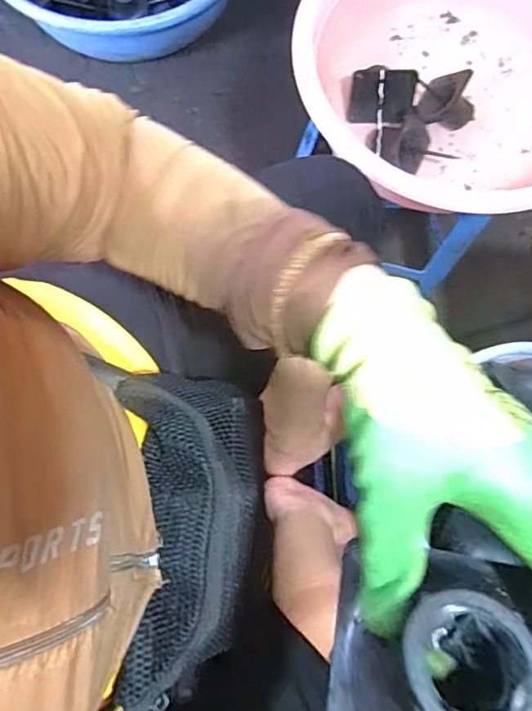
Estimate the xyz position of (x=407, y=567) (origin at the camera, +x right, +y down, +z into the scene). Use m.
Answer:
(0.054, 0.080, 0.224)

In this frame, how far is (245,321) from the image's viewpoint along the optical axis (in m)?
0.280

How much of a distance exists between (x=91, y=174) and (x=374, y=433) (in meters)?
0.179

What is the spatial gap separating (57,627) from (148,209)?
19.1 cm

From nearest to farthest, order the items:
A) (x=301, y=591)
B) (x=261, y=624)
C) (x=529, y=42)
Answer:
(x=261, y=624) → (x=301, y=591) → (x=529, y=42)

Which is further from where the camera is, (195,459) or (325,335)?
(195,459)

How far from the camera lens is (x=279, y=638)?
0.496 meters

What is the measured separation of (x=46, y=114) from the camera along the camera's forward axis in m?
0.238

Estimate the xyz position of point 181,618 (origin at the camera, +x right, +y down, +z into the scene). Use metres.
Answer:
(-0.049, 0.149, 0.329)

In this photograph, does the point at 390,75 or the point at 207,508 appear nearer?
the point at 207,508

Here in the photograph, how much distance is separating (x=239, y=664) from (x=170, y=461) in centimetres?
24.0

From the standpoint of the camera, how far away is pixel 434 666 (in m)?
0.222

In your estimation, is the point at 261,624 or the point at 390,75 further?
the point at 390,75

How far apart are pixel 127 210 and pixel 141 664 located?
25.8cm

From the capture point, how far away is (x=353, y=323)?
24.4 centimetres

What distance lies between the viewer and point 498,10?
75.9 cm

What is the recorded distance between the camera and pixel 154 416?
1.140 feet

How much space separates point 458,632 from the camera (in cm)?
21.6

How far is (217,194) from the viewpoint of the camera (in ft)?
0.905

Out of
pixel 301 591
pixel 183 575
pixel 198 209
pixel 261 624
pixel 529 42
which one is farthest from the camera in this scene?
pixel 529 42

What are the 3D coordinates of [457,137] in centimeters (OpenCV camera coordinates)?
(27.3, -31.4, 75.2)

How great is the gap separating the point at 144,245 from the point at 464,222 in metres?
0.746

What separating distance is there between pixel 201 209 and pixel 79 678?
0.687 feet
